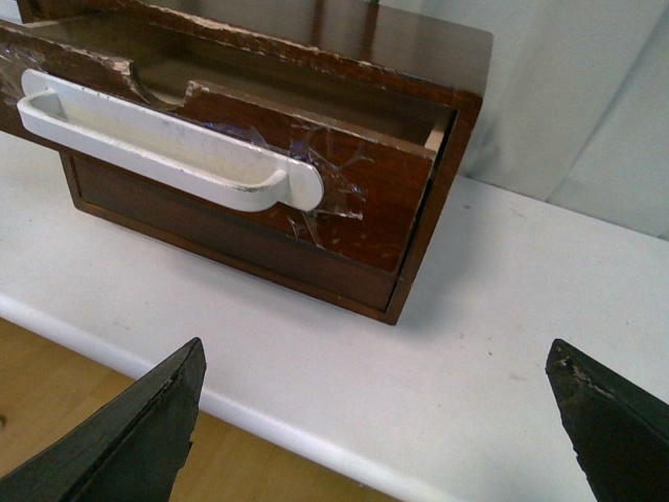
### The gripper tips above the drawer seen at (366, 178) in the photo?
no

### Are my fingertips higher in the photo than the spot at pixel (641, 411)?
yes

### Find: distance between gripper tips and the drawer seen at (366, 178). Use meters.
0.136

